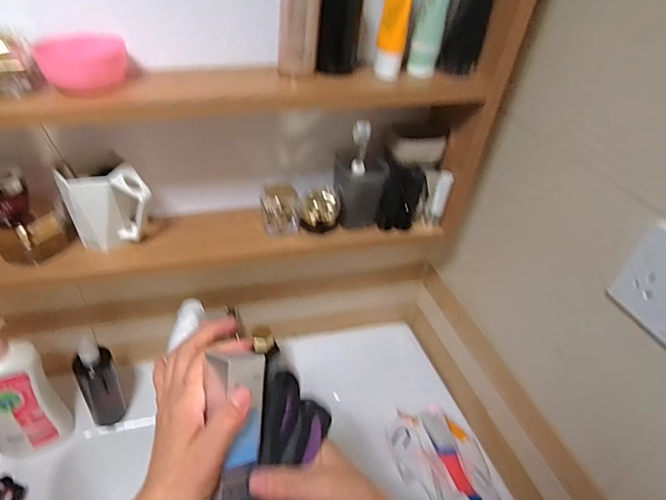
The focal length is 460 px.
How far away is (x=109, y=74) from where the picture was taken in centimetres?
42.4

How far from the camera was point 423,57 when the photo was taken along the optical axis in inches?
20.82

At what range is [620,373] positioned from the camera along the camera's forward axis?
529mm

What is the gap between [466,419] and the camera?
0.799 meters

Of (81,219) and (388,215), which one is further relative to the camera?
(388,215)

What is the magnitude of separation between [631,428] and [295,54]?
519mm

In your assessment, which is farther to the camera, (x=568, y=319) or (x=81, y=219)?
(x=568, y=319)

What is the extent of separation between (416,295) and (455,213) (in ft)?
0.967

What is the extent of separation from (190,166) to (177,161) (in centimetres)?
2.0

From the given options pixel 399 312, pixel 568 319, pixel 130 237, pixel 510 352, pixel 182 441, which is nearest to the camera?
pixel 182 441

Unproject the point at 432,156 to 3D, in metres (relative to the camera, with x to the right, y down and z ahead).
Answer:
(0.121, -0.120, 0.609)

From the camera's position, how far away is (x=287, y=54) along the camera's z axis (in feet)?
1.558

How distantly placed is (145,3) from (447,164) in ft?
1.319

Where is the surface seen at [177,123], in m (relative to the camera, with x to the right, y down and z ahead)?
(-0.190, -0.153, 0.526)

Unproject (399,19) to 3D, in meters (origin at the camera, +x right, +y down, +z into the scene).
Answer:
(0.063, -0.233, 0.474)

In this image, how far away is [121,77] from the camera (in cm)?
43.0

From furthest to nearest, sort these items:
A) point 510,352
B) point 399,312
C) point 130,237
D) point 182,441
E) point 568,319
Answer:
point 399,312 > point 510,352 > point 568,319 > point 130,237 > point 182,441

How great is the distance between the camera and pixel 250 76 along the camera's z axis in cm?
49.9

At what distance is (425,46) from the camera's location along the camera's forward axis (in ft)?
1.706

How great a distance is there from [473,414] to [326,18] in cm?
63.6

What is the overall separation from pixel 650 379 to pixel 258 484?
400mm

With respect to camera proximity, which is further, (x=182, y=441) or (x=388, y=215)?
(x=388, y=215)

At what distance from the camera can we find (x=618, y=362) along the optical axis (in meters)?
0.529
